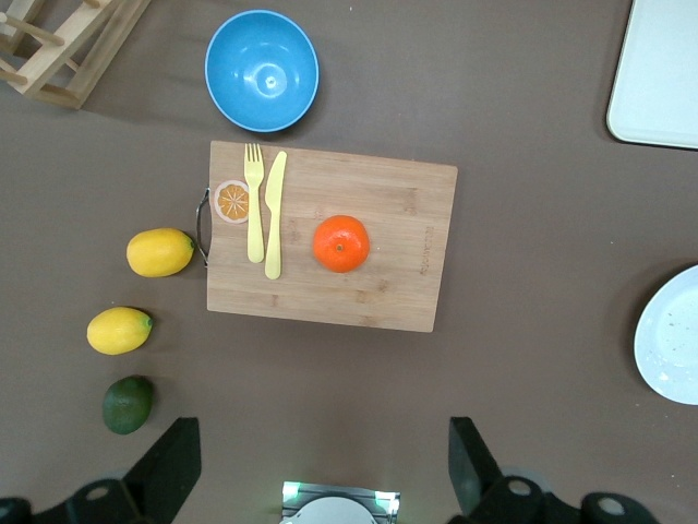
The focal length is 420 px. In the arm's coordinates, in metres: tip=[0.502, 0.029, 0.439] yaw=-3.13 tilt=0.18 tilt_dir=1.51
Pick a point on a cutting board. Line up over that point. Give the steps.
Cutting board: pixel (400, 199)
Going straight down, the gripper lands at: (347, 235)
Error right in the picture ≈ 0.071 m
Error up in the picture ≈ 0.037 m
Picture right, in the arm's axes = (cos(yaw), sin(yaw)) = (cos(-3.13), sin(-3.13)) = (-1.000, -0.012)
Picture up, in the arm's axes = (-sin(yaw), cos(yaw)) = (0.012, -1.000)
Move = error right · picture right + error up · picture up = 0.071 · (-1.000, -0.012) + 0.037 · (0.012, -1.000) = (-0.071, -0.038) m
New position = tip + move = (0.502, 0.029) + (-0.071, -0.038) = (0.431, -0.009) m
Distance to move = √((-0.071)² + (-0.038)²) = 0.081 m
Lined up before the move (within 0.02 m)? 0.081 ≥ 0.02, so no
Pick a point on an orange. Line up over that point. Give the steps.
Orange: pixel (340, 242)
Going straight down, the gripper lands at: (347, 235)
Error right in the picture ≈ -0.009 m
Error up in the picture ≈ -0.008 m
Picture right, in the arm's axes = (cos(yaw), sin(yaw)) = (cos(-3.13), sin(-3.13)) = (-1.000, -0.012)
Picture up, in the arm's axes = (-sin(yaw), cos(yaw)) = (0.012, -1.000)
Move = error right · picture right + error up · picture up = -0.009 · (-1.000, -0.012) + (-0.008) · (0.012, -1.000) = (0.009, 0.008) m
New position = tip + move = (0.502, 0.029) + (0.009, 0.008) = (0.511, 0.037) m
Distance to move = √(0.009² + 0.008²) = 0.012 m
Lined up before the move (within 0.02 m)? 0.012 < 0.02, so yes
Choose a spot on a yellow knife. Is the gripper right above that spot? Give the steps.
Yellow knife: pixel (275, 182)
Going straight down, the gripper lands at: (347, 235)
Error right in the picture ≈ -0.096 m
Error up in the picture ≈ 0.064 m
Picture right, in the arm's axes = (cos(yaw), sin(yaw)) = (cos(-3.13), sin(-3.13)) = (-1.000, -0.012)
Picture up, in the arm's axes = (-sin(yaw), cos(yaw)) = (0.012, -1.000)
Move = error right · picture right + error up · picture up = -0.096 · (-1.000, -0.012) + 0.064 · (0.012, -1.000) = (0.097, -0.063) m
New position = tip + move = (0.502, 0.029) + (0.097, -0.063) = (0.599, -0.034) m
Distance to move = √(0.097² + (-0.063)²) = 0.116 m
Lined up (within 0.02 m)? 0.116 ≥ 0.02, so no
